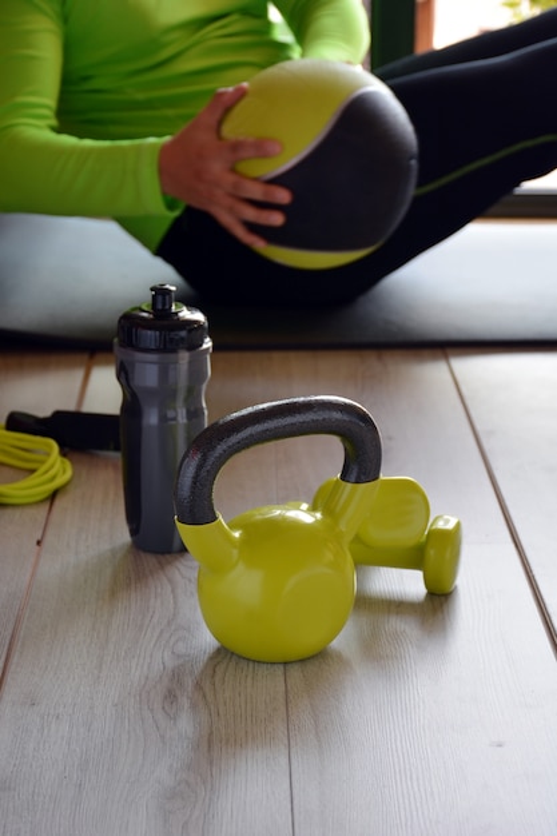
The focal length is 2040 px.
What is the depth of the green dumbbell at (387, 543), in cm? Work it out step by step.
Edges: (313, 498), (460, 554)
Real size ≈ 12.9 cm
Size in pixels = √((460 − 313)² + (554 − 498)²) = 157 px
Distance = focal length × real size ÷ size in pixels = 2040 × 12.9 ÷ 157 = 167.6 cm
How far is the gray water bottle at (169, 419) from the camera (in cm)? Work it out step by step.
Edges: (162, 284), (162, 554)
Real size ≈ 22.7 cm
Size in pixels = 554 − 284 = 270 px
Distance = focal length × real size ÷ size in pixels = 2040 × 22.7 ÷ 270 = 171.5 cm
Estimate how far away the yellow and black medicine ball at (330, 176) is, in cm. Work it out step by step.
Edges: (318, 59), (318, 269)
Real size ≈ 20.6 cm
Size in pixels = 269 − 59 = 210 px
Distance = focal length × real size ÷ size in pixels = 2040 × 20.6 ÷ 210 = 200.1 cm
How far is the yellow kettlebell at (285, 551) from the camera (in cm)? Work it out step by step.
Edges: (278, 401), (278, 663)
Real size ≈ 19.8 cm
Size in pixels = 663 − 401 = 262 px
Distance = focal length × real size ÷ size in pixels = 2040 × 19.8 ÷ 262 = 154.2 cm
